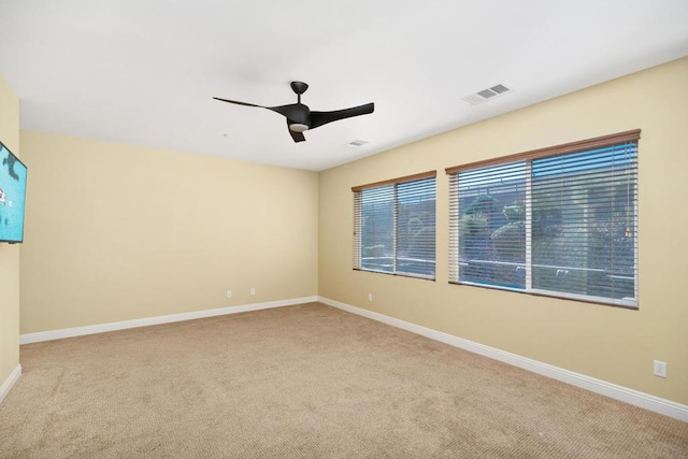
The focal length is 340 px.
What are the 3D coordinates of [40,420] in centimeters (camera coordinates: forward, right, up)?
(247, -218, -137)

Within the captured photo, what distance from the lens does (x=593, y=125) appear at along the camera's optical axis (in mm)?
3020

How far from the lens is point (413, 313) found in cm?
473

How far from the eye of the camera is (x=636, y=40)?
2.32m

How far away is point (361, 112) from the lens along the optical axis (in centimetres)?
275

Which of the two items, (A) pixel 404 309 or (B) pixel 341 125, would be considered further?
(A) pixel 404 309

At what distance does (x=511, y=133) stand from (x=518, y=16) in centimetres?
175

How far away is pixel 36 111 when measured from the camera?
3582 mm

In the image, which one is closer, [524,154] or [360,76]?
[360,76]

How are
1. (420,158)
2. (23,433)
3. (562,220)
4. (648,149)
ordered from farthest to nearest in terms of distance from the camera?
(420,158) > (562,220) > (648,149) > (23,433)

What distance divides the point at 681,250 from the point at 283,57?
328 cm

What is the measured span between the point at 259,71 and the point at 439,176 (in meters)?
2.62

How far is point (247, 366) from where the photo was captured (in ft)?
11.5

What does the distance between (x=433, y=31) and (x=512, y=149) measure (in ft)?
6.20

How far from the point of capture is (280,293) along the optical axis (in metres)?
6.34

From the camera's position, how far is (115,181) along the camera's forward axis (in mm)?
4836

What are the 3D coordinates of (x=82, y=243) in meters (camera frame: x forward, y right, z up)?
(4.60, -3.50, -0.19)

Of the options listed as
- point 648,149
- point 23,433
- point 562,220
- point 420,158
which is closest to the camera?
point 23,433

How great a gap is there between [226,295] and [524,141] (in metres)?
4.86

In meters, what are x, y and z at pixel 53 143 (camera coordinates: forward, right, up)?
(4.41, -3.73, 1.10)

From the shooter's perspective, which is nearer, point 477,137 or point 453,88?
point 453,88

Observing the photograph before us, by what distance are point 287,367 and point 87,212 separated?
11.5ft

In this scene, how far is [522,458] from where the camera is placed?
2.07 m
